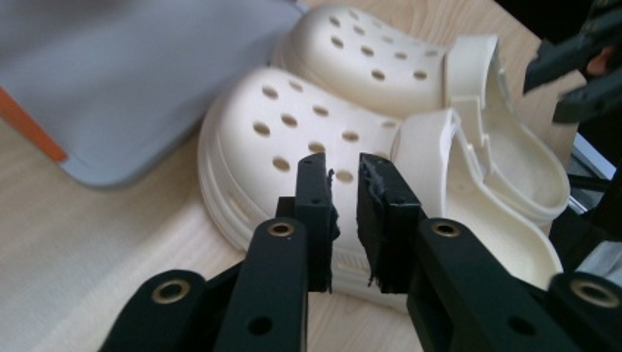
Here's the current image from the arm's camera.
The spot at pixel (238,166) has a depth from the camera of 16 centimeters.
The spot at pixel (552,110) sits 39 centimeters from the camera.
The spot at pixel (84,109) sits 20 centimeters from the camera.
Looking through the camera, the spot at pixel (323,244) is about 8 centimeters away.
From the viewpoint of this photo, the spot at pixel (40,280) is 16 centimeters away.
Measured from the camera, the spot at pixel (91,47) is 22 centimeters away.
The scene depth at the spot at pixel (273,257) is 7 centimeters.
